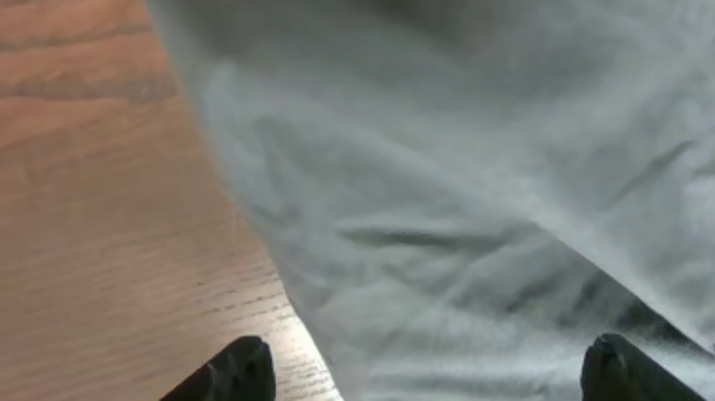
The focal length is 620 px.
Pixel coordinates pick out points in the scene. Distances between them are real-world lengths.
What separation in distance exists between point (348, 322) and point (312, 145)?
5.8cm

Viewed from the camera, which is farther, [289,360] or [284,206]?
[289,360]

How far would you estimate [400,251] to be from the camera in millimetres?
187

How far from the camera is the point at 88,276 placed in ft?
0.770

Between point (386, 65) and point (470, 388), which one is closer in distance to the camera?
point (386, 65)

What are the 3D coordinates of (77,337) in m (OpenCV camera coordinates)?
(-0.101, 0.049, 0.242)

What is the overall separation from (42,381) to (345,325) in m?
0.125

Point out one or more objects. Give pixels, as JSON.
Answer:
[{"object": "shorts", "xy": [541, 132]}]

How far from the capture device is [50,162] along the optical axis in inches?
8.71

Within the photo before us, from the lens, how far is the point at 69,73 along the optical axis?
0.695ft

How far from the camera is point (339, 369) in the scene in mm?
206

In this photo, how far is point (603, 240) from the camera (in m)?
0.189

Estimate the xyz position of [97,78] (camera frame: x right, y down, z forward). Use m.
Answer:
(-0.085, -0.041, 0.212)

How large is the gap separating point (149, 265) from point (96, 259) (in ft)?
0.060

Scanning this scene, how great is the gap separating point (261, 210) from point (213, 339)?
78mm

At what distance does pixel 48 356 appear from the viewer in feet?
0.802

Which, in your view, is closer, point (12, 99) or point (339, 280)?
point (339, 280)

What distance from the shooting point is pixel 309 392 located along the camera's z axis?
0.251 meters
